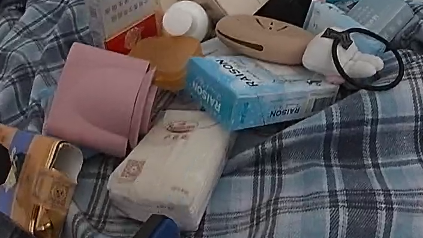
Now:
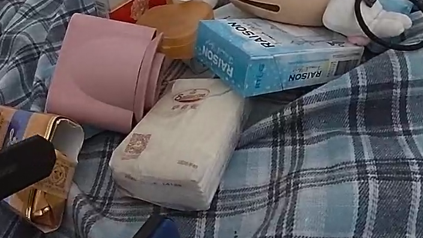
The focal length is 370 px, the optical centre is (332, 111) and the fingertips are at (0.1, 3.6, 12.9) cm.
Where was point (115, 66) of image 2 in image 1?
[112, 95]
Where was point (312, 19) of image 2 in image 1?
[293, 58]
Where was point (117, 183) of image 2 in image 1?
[112, 203]
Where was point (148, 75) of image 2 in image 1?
[143, 105]
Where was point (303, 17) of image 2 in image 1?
[284, 56]
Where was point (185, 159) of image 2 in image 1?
[177, 186]
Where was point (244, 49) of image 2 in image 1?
[231, 88]
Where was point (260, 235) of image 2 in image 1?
out of view
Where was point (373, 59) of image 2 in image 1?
[347, 98]
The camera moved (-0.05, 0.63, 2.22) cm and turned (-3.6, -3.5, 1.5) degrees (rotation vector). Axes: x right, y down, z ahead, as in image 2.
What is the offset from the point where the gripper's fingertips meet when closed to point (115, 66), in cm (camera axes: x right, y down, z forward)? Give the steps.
Match in image 1: (112, 95)
Lens distortion: too large to triangulate
Depth ≈ 17.2 cm
Right of the camera ≈ -11.5 cm
Down from the camera ≈ -2.4 cm
Offset = (right, down, depth) - fingertips = (-11.5, -2.4, 17.2) - (0.1, 3.6, 12.9) = (-11.6, -6.0, 4.3) cm
Between the fingers? no
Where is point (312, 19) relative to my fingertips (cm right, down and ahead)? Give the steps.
Match in image 1: (293, 58)
Lens distortion: too large to triangulate
Depth ≈ 22.7 cm
Right of the camera ≈ -1.2 cm
Down from the camera ≈ -5.8 cm
Offset = (right, down, depth) - fingertips = (-1.2, -5.8, 22.7) - (0.1, 3.6, 12.9) = (-1.3, -9.4, 9.8) cm
Between the fingers? no
